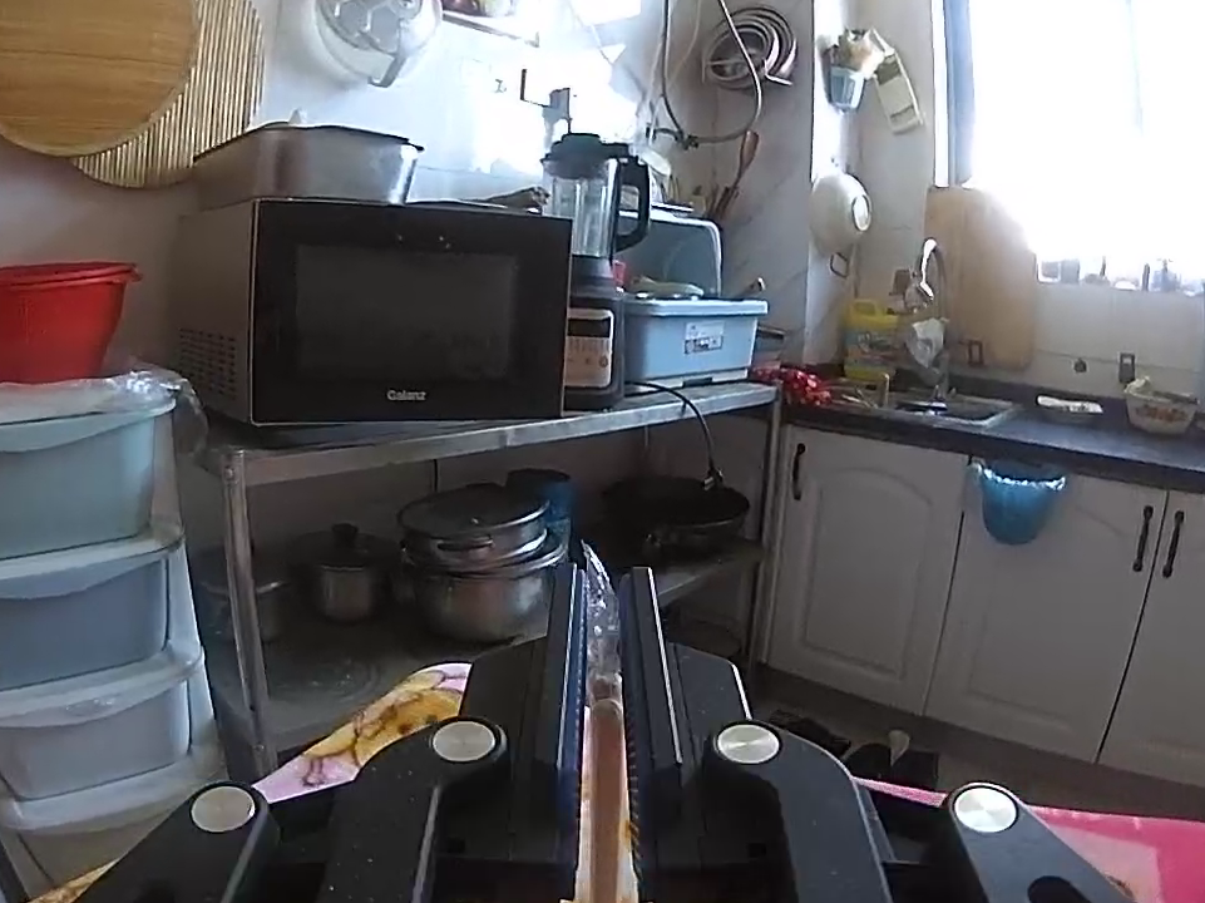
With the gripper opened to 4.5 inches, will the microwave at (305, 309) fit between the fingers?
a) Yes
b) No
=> b)
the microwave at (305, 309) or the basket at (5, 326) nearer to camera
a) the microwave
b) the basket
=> b)
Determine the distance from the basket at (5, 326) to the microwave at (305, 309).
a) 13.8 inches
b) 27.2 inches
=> a)
